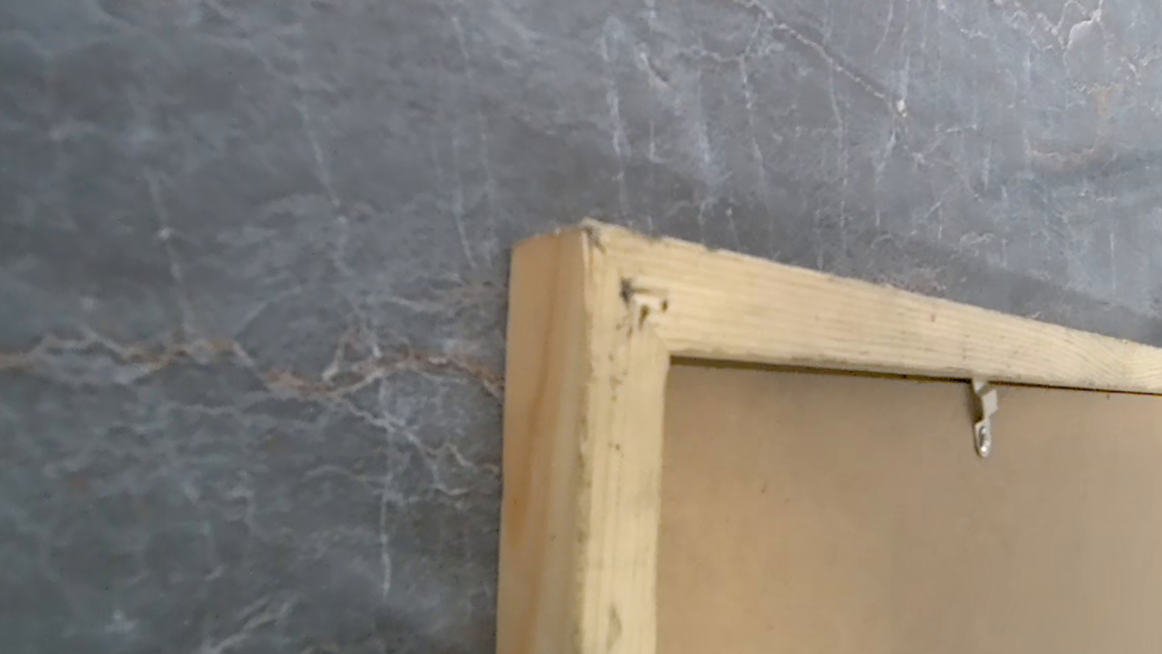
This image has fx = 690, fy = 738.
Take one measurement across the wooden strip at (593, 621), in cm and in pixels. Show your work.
Physical size ≈ 2.3 cm
Opposite edges: (500, 618), (655, 623)
Size in the image = √((655 − 500)² + (623 − 618)²) = 155 px
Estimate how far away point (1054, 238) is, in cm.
22.9
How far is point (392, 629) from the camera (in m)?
0.09
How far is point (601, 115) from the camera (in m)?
0.11
